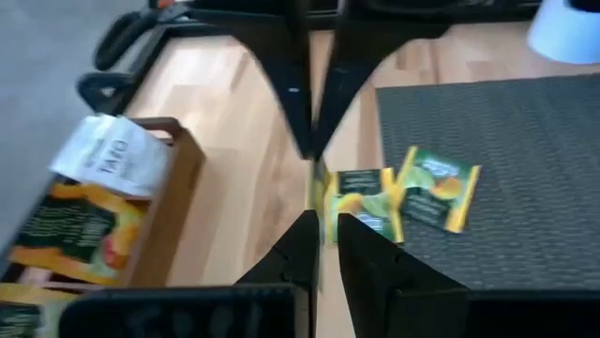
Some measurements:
> Guess how far the stray sachet at column 436, row 179 is from the lens. Roughly is fine.
Looks like 288 mm.
> narrower than 90 mm, the stray sachet at column 436, row 179? (yes/no)
Yes
